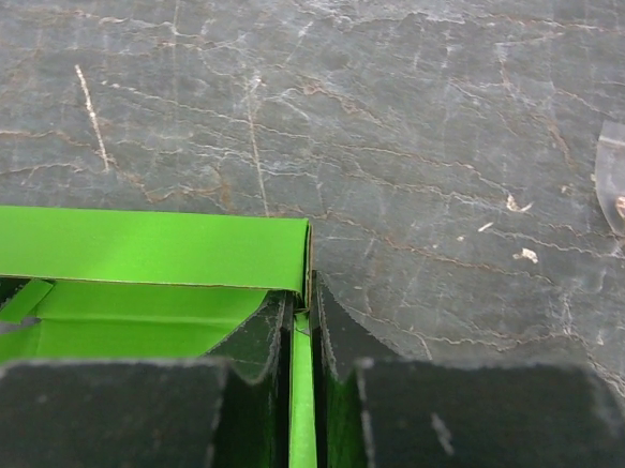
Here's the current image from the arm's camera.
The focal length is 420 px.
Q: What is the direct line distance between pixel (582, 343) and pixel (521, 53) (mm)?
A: 148 mm
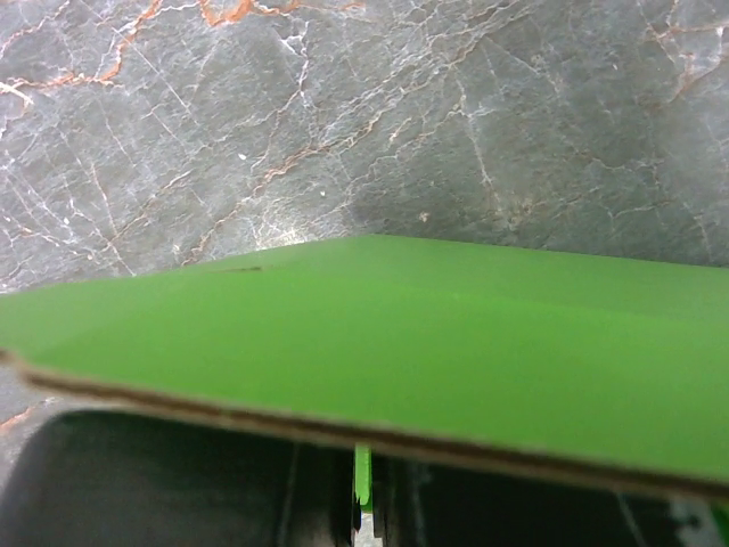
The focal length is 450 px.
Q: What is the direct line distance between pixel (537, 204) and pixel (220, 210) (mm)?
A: 104 mm
